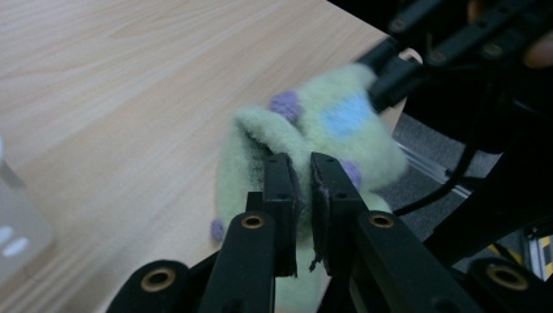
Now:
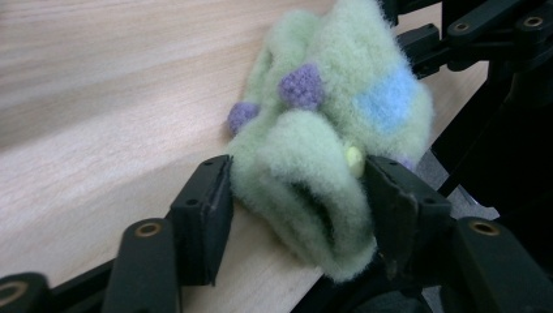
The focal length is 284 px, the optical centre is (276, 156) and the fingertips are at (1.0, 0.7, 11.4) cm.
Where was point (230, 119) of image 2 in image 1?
[212, 233]
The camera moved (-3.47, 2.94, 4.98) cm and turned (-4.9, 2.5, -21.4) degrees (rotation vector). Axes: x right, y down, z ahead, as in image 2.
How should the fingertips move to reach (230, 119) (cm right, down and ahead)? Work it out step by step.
Match in image 1: (212, 233)
Lens distortion: small
Corrected for the turn = (212, 233) rotated by (4.9, -2.5, 21.4) degrees = (181, 178)
Disparity in y = 178 - 119 = 59 px
Pixels from centre = 178 - 156 = 22 px
Depth = (focal length * move down - pixels from centre * move ahead) / disparity = (284 * 2.94 - 22 * 4.98) / 59 = (834.96 - 109.56) / 59 = 725.4 / 59 = 12.3 cm
Right of the camera = (x - centre x) * depth / focal length = (230 - 276) * 12.3 / 284 = -2.0 cm
Down from the camera = (y - centre y) * depth / focal length = (119 - 156) * 12.3 / 284 = -1.6 cm
Offset = (right, down, depth) - fingertips = (-2.0, -1.6, 12.3) - (1.0, 0.7, 11.4) = (-3.0, -2.3, 0.9) cm
Is that point where the fingertips would close? no
